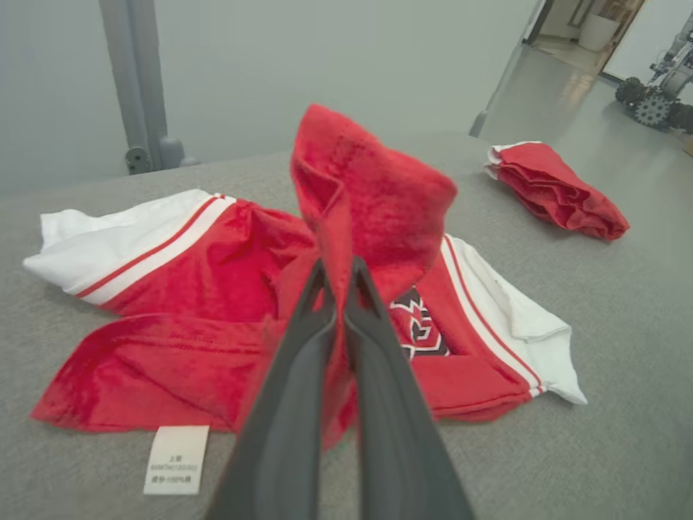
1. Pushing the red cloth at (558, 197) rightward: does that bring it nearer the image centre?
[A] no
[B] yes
A
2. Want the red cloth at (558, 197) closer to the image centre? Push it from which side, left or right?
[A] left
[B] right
B
